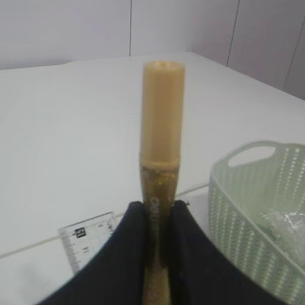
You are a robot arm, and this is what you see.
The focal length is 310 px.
Question: If I drew a straight line from the gold colored glue stick at (162, 153) to the spot at pixel (191, 42), how long would it be? Tell me briefly.
Answer: Close to 95.7 cm.

Question: How far away from the viewer does the gold colored glue stick at (162, 153) sit? Tell me briefly.
Answer: Depth: 9.9 cm.

Question: How far into the scene is the spot at pixel (264, 250), counting from the camera? Tell me briefly.
Answer: Somewhere near 23.6 cm.

Question: Let me check the distance from the spot at pixel (61, 227) to the spot at pixel (8, 186). Answer in a sentence.
Answer: It's about 10.5 cm.

Question: how far is it the spot at pixel (293, 245) to the spot at pixel (148, 35)
Tell me briefly.
Answer: Somewhere around 74.7 cm.

Question: I want to know how far the spot at pixel (8, 186) is from the camera. Tell me briefly.
Answer: Looks like 39.7 cm.

Question: does the camera sit more than 18 cm from the spot at pixel (293, 245)
Reply YES or NO.
Answer: YES.

